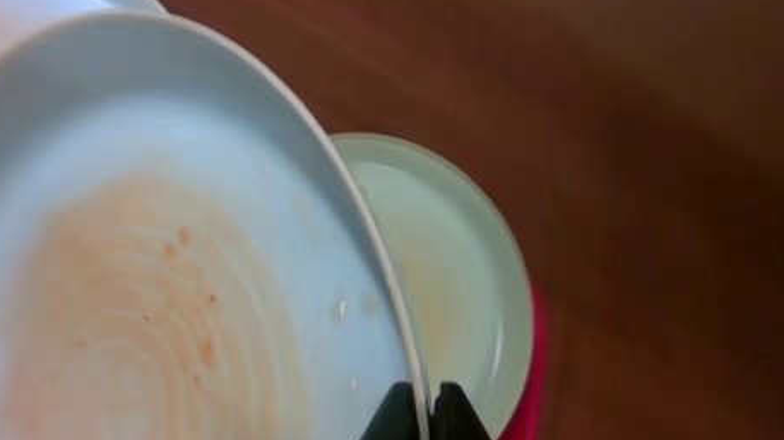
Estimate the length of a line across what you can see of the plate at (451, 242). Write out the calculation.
True span ≈ 16.3 cm
Edge pixels: (405, 142), (511, 412)
Span in pixels = sqrt((511 - 405)^2 + (412 - 142)^2) = 290 px
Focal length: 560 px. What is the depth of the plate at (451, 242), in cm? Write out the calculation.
Distance = focal length * true span / span in pixels = 560 * 16.3 / 290 = 31.5 cm
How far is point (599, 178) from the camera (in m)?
0.463
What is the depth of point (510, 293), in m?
0.334
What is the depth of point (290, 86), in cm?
34.7
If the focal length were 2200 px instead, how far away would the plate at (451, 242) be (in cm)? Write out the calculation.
Distance = focal length * true span / span in pixels = 2200 * 16.3 / 290 = 123.7 cm
